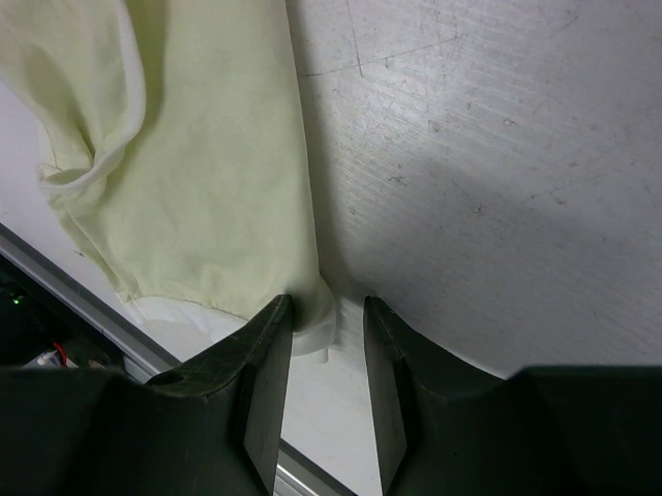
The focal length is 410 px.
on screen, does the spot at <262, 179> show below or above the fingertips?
above

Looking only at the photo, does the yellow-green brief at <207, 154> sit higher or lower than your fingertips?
higher

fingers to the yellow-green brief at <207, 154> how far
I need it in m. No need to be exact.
0.07m

